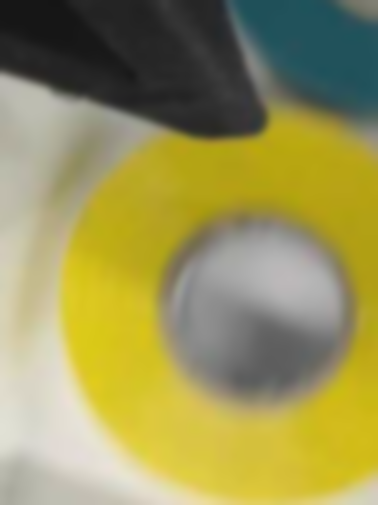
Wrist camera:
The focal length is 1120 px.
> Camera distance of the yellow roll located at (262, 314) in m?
Estimated at 0.219 m.
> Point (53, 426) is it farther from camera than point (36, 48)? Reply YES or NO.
YES
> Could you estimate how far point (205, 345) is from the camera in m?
Approximately 0.210 m.
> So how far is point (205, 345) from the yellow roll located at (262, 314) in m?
0.016 m
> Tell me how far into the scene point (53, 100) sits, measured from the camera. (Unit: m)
Approximately 0.228 m.
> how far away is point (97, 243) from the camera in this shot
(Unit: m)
It's roughly 0.207 m from the lens.
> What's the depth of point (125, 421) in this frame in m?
About 0.205 m from the camera.
